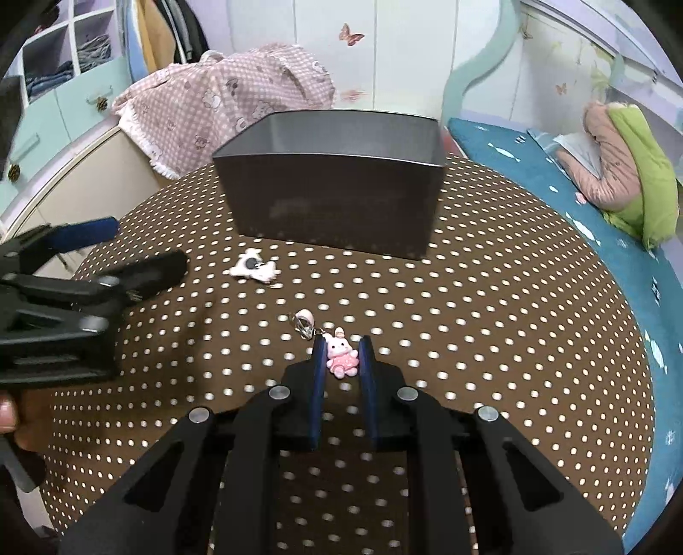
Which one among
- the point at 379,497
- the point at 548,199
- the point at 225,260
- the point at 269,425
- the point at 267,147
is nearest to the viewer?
the point at 269,425

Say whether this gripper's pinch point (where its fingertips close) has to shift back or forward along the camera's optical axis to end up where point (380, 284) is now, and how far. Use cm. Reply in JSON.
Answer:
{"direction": "forward", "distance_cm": 2.8}

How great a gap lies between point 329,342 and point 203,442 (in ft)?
0.29

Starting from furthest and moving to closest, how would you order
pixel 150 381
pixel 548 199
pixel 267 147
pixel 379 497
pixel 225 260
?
pixel 548 199 → pixel 267 147 → pixel 225 260 → pixel 150 381 → pixel 379 497

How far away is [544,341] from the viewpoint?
0.12 m

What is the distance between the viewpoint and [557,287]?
146 millimetres

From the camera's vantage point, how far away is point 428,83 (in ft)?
3.39

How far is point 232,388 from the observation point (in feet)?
0.39

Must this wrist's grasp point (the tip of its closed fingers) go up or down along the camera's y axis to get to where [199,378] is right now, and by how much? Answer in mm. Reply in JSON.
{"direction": "down", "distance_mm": 18}

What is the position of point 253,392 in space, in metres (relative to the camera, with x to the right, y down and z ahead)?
(-0.044, 0.057, 0.118)

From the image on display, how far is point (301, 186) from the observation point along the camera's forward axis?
0.14 m

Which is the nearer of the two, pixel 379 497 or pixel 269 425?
pixel 269 425

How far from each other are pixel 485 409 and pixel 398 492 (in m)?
0.06

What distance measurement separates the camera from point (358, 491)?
8.6cm

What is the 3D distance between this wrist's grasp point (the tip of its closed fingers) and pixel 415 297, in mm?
53

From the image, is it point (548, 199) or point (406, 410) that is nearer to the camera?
point (406, 410)

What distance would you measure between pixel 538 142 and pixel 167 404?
1703 millimetres

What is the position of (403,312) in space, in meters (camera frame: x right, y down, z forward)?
(0.034, 0.019, 0.144)

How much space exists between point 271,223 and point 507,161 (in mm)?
1104

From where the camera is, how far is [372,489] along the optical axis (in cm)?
8.6

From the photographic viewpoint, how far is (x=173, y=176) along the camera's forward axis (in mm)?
741

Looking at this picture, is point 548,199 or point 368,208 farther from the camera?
point 548,199

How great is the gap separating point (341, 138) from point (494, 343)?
0.633 ft

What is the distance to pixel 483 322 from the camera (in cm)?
13.6

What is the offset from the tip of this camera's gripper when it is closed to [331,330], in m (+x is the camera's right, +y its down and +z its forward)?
(-0.007, -0.009, 0.010)

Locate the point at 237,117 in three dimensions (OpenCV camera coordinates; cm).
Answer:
(-30.1, -46.5, 61.9)

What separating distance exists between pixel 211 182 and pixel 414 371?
0.27 m
